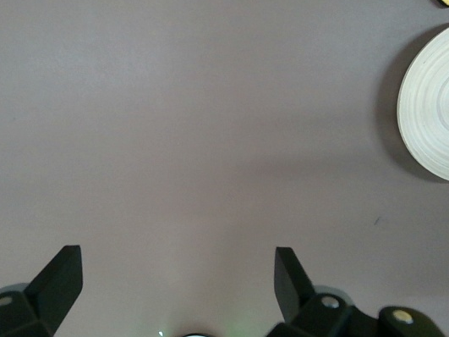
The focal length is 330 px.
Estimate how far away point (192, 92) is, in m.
0.625
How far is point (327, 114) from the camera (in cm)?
62.4
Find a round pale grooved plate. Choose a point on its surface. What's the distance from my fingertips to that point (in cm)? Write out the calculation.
Where the fingertips would meet: pixel (178, 266), depth ≈ 16.4 cm
Round pale grooved plate: pixel (431, 104), depth ≈ 59.4 cm
Ahead = object depth − fingertip depth = 59.4 − 16.4 = 43.0 cm
Right of the fingertips ≈ 43.6 cm
Down from the fingertips ≈ -13.2 cm
Total distance = √(ahead² + right² + down²) = √(43.0² + 43.6² + (-13.2)²) = 62.6 cm
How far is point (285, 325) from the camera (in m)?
0.086
